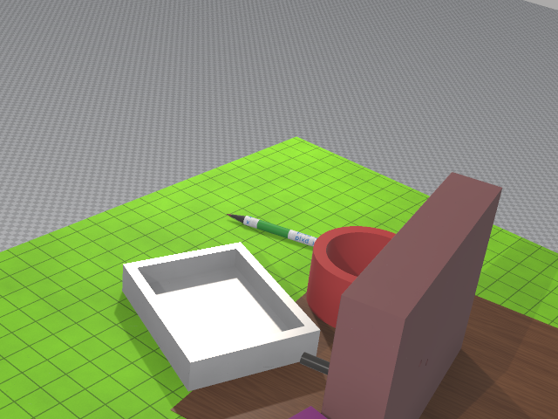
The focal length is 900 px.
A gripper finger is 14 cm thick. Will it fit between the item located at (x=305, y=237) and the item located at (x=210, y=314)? no
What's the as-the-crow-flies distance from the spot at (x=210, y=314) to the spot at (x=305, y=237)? 16 cm
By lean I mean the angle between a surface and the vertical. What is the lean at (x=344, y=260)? 0 degrees
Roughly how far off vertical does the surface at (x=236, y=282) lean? 90 degrees
